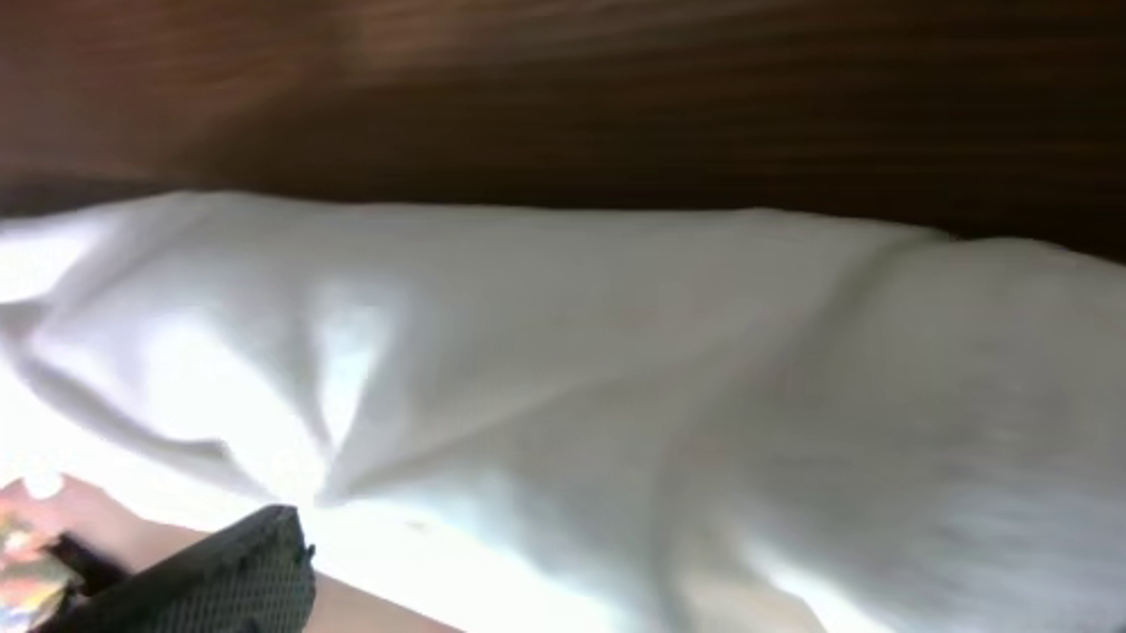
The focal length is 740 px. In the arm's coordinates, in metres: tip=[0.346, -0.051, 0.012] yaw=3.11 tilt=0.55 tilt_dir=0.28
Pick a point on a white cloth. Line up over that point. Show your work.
White cloth: at (675, 441)
Going straight down, the gripper lands at: (650, 546)
Offset right in the image ≈ 0.001 m
Offset up in the image ≈ 0.017 m
Image right, in the arm's axes = (cos(yaw), sin(yaw)) = (cos(3.11), sin(3.11)) = (-1.000, 0.032)
Image up, in the arm's axes = (-sin(yaw), cos(yaw)) = (-0.032, -1.000)
Move = offset right × image right + offset up × image up = 0.001 × (-1.000, 0.032) + 0.017 × (-0.032, -1.000) = (-0.002, -0.017) m
New position = tip + move = (0.346, -0.051) + (-0.002, -0.017) = (0.344, -0.068) m
Distance to move = √((-0.002)² + (-0.017)²) = 0.017 m
Already lined up (within 0.02 m)? 0.017 < 0.02, so yes
